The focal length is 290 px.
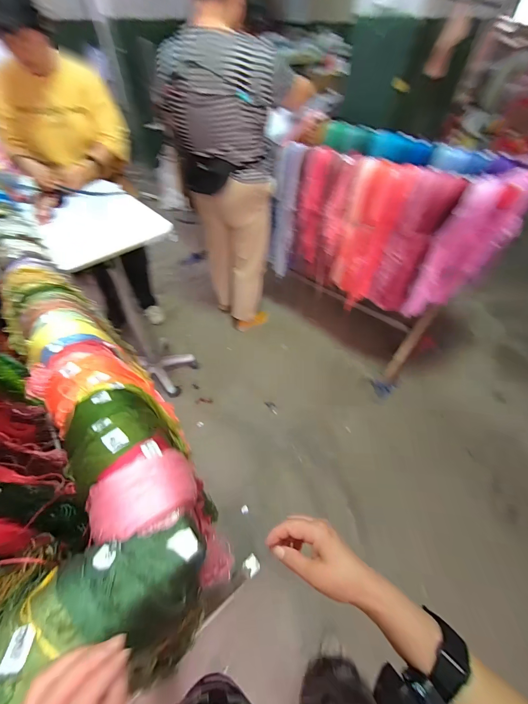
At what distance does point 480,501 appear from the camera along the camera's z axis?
3.866 ft

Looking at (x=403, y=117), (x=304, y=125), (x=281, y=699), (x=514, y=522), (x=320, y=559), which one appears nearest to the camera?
(x=320, y=559)

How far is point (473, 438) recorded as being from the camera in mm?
1181

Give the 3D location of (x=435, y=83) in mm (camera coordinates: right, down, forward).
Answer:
(886, -1385, 1494)

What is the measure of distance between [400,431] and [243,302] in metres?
1.09

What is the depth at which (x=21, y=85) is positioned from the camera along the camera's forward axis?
40.26 inches

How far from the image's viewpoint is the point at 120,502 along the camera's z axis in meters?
0.29

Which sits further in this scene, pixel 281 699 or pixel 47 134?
pixel 47 134

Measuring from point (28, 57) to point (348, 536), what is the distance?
82.23 inches

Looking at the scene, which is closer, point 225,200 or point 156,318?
point 225,200

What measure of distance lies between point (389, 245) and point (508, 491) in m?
1.02

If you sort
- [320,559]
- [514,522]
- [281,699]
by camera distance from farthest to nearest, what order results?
[514,522] → [281,699] → [320,559]

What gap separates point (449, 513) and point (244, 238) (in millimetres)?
1594

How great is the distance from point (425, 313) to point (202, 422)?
3.796 feet

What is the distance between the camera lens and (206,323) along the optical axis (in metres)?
1.89

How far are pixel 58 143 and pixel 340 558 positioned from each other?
1613 mm

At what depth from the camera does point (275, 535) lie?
331mm

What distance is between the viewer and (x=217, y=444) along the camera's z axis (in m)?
1.42

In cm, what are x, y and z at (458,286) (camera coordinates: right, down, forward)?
(72.6, -24.4, 107.7)

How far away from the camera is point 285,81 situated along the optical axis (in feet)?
3.27

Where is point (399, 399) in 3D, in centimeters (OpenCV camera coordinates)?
(68.4, 23.9, 145.3)

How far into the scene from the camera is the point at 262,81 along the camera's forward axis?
3.187 ft
